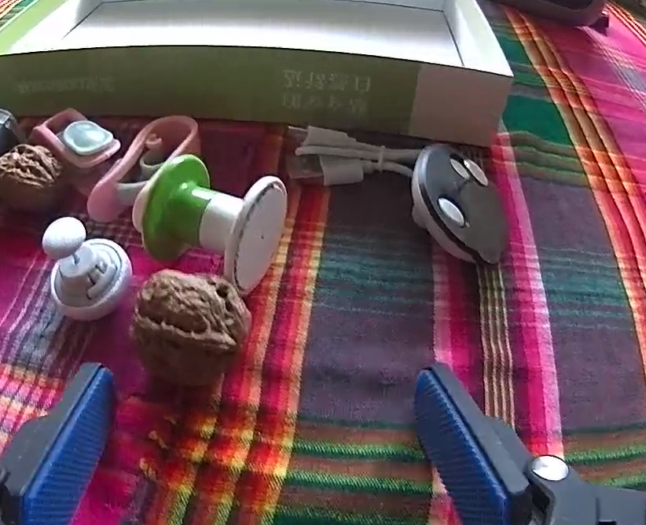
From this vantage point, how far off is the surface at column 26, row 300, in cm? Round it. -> Depth: 13 centimeters.
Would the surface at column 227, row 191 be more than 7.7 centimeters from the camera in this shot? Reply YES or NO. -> YES
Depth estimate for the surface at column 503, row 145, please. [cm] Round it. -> It's roughly 19 centimeters from the lens.
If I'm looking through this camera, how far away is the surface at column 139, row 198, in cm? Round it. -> It's roughly 14 centimeters from the lens.
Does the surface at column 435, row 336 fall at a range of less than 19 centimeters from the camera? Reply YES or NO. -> YES
